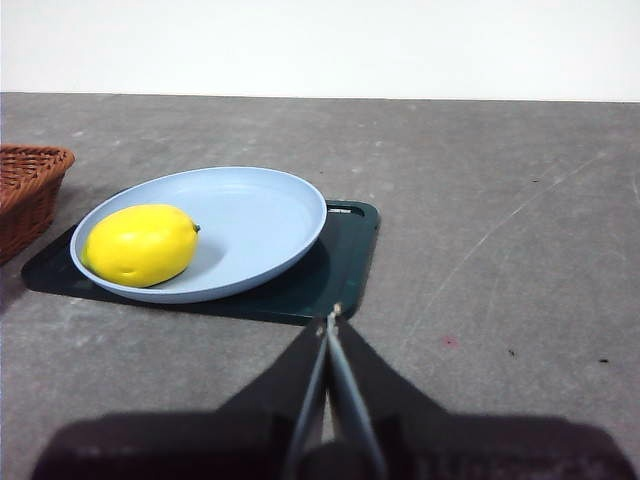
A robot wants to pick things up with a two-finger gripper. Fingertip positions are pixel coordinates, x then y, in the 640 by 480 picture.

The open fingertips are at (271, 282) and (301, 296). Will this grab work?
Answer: Yes

